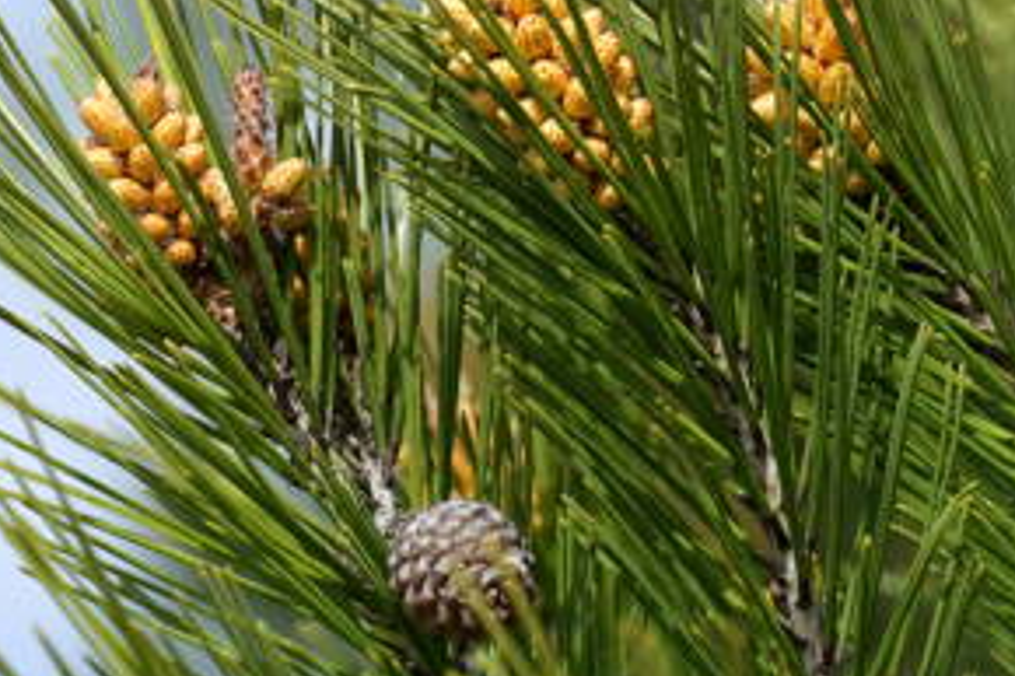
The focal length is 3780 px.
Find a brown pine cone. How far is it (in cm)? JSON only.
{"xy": [460, 569], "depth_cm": 50.2}
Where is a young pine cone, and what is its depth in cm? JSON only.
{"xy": [544, 50], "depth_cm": 55.3}
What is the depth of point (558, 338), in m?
0.559
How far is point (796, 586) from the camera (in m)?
0.535
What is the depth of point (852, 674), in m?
0.536
